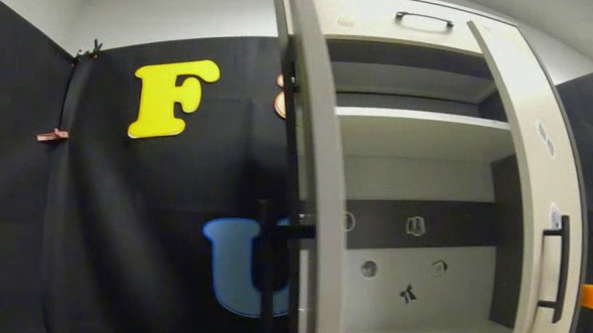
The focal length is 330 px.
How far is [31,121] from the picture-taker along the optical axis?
2.296 feet

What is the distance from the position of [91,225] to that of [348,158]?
2.419ft

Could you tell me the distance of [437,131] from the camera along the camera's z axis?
21.85 inches

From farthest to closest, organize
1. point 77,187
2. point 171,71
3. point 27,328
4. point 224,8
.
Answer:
point 224,8, point 171,71, point 77,187, point 27,328

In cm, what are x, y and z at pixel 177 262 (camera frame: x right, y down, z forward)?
(-33.5, 30.0, 82.5)

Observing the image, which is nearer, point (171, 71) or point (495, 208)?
point (495, 208)

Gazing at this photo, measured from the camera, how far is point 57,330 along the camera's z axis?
23.88 inches

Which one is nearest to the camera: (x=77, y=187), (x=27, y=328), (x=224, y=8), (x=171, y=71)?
(x=27, y=328)

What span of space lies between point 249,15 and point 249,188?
790 millimetres

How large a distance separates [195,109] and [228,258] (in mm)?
530

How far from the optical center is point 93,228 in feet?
2.553

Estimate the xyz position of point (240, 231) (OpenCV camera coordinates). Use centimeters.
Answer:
(-15.8, 20.8, 87.9)

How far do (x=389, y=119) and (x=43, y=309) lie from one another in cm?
98.7

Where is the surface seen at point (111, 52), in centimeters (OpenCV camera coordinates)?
(-64.1, -53.3, 100.1)

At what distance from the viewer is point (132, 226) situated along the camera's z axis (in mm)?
822

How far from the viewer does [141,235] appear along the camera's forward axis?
0.823 meters

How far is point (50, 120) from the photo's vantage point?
79.3 cm

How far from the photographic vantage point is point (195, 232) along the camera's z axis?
0.858m

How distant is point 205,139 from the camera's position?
3.089 ft

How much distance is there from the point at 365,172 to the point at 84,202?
782mm

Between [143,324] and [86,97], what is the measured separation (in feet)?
2.875

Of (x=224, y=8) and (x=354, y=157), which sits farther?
(x=224, y=8)
